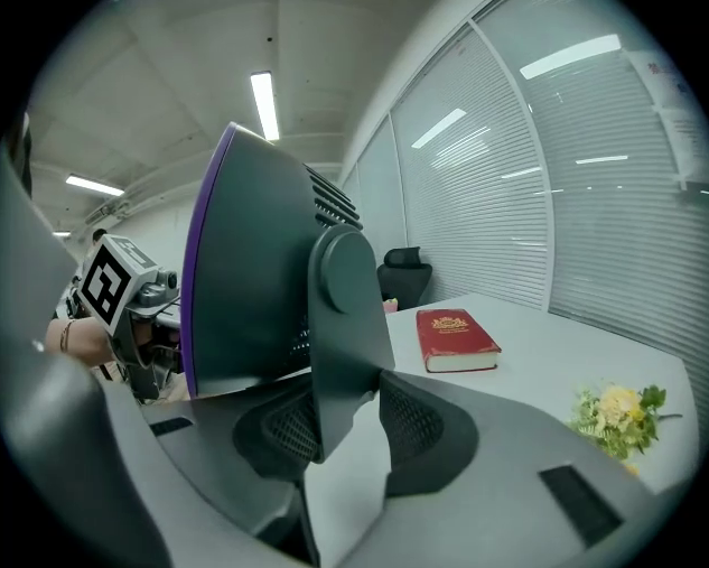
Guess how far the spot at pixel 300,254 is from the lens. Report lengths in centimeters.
8.1
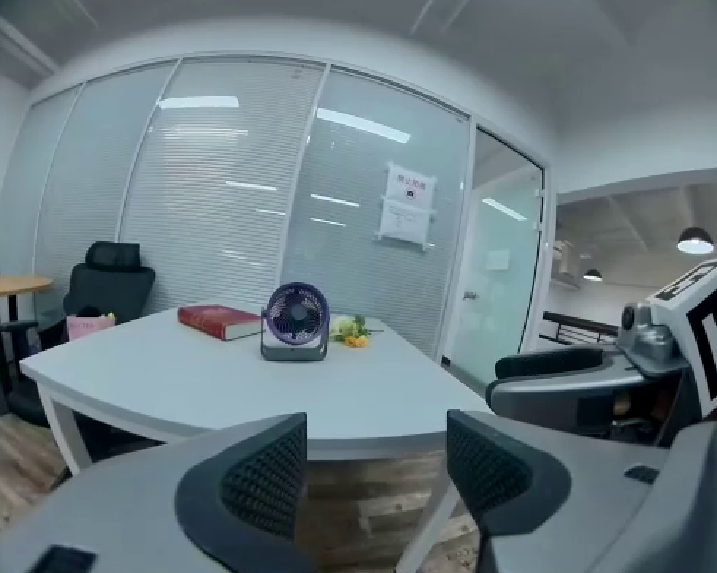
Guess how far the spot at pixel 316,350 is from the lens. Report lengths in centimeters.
56.4
